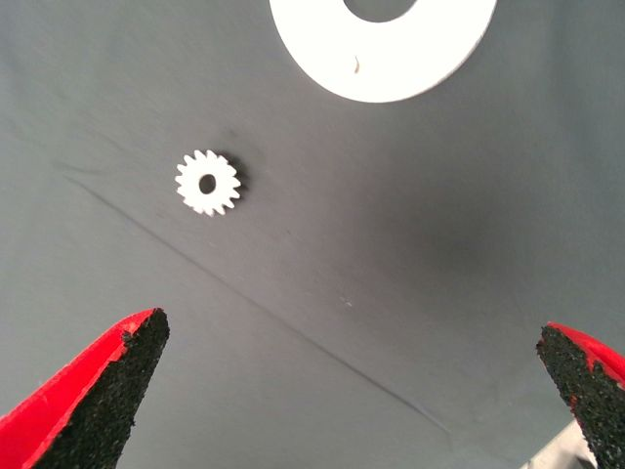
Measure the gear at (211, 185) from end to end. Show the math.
True size ≈ 3.9 cm
Edges: (184, 164), (232, 202)
Size in pixels = √((232 - 184)² + (202 - 164)²) = 61 px
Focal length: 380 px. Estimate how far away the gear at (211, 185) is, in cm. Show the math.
Distance from the camera = focal length · true size / size in pixels = 380 · 3.9 / 61 = 24.3 cm
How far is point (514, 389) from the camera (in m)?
0.28
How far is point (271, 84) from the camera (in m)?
0.25
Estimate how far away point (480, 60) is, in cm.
23.2
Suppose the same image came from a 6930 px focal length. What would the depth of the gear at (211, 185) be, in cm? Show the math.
Distance from the camera = focal length · true size / size in pixels = 6930 · 3.9 / 61 = 443.1 cm
